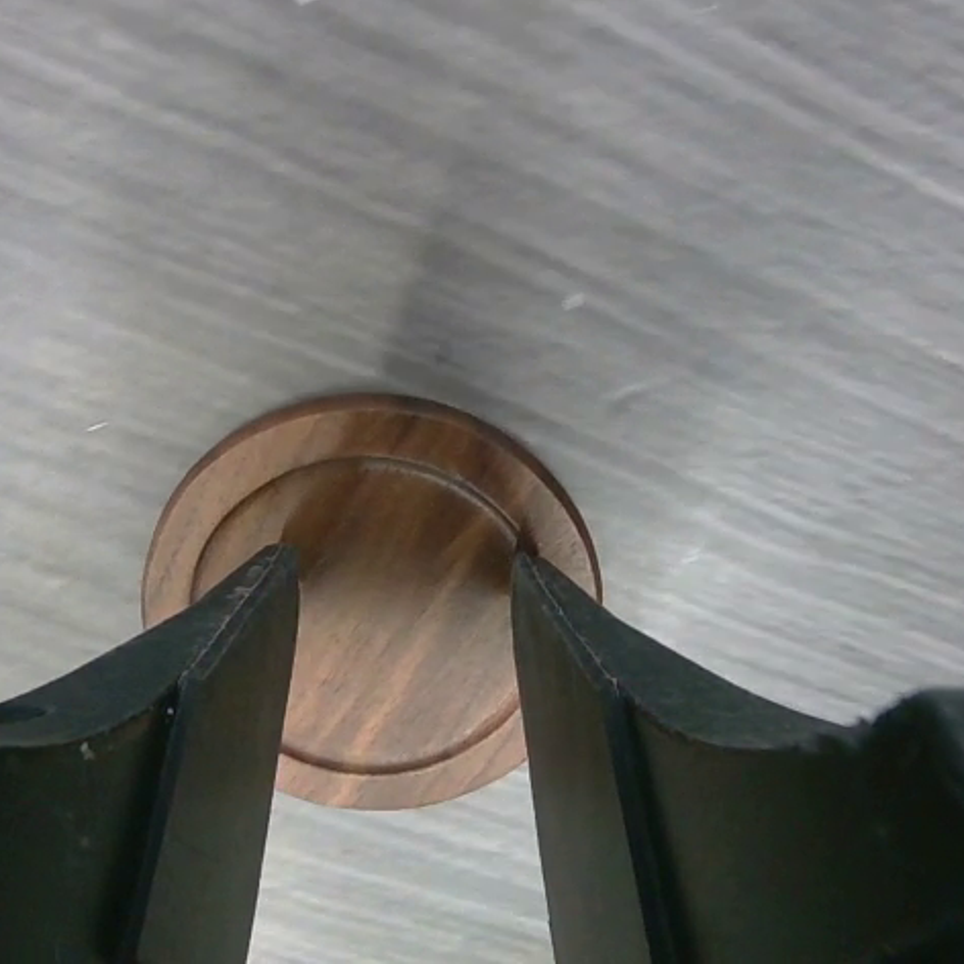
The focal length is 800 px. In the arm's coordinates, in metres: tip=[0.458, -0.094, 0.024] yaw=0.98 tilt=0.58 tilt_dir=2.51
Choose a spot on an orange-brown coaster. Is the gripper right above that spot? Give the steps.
Orange-brown coaster: at (403, 499)
Spot straight below the gripper: (402, 558)
Gap right in the picture: about -0.001 m
Gap up in the picture: about 0.012 m
Picture right, in the arm's axes = (cos(yaw), sin(yaw)) = (cos(0.98), sin(0.98)) = (0.557, 0.830)
Picture up, in the arm's axes = (-sin(yaw), cos(yaw)) = (-0.830, 0.557)
Move = gap right * picture right + gap up * picture up = -0.001 * (0.557, 0.830) + 0.012 * (-0.830, 0.557) = (-0.011, 0.006) m
Target = tip + move = (0.458, -0.094) + (-0.011, 0.006) = (0.447, -0.088) m
Distance to move = sqrt((-0.011)^2 + 0.006^2) = 0.013 m
Lined up (within 0.02 m)? 0.013 < 0.02, so yes
